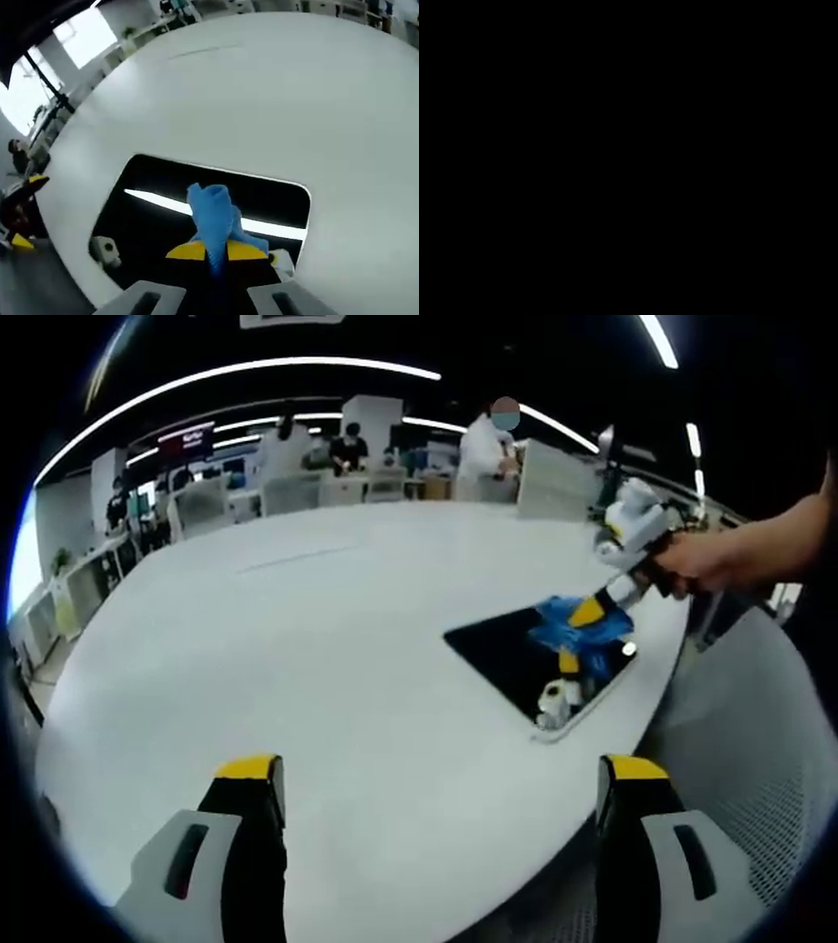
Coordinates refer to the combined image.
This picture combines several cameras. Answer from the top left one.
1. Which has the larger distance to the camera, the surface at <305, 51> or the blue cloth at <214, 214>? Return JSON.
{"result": "surface at <305, 51>"}
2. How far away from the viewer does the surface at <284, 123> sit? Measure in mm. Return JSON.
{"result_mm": 185}
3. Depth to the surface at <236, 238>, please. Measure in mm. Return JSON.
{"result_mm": 98}
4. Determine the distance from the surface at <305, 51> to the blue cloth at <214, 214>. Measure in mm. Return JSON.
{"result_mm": 379}
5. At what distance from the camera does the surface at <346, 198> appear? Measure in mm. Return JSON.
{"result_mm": 116}
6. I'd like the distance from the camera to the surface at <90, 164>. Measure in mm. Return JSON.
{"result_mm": 274}
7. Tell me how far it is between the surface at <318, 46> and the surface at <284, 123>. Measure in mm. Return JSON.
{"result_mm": 300}
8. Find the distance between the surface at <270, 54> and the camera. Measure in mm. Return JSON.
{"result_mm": 295}
